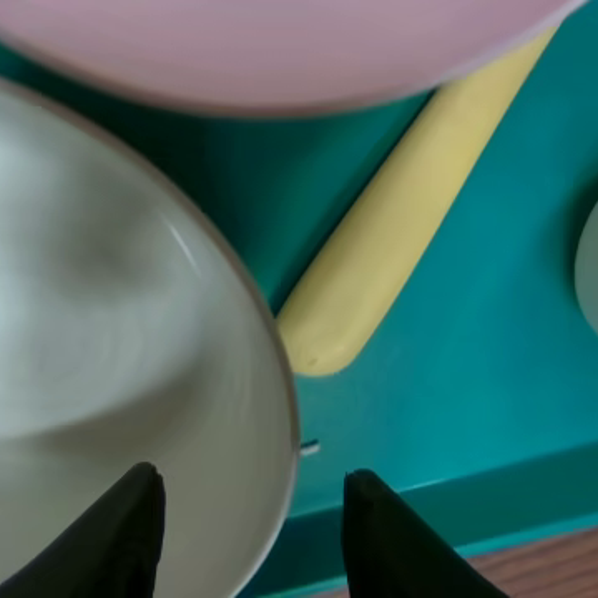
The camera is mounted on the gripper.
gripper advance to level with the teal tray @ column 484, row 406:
48 millimeters.
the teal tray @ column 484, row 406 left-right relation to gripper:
Right.
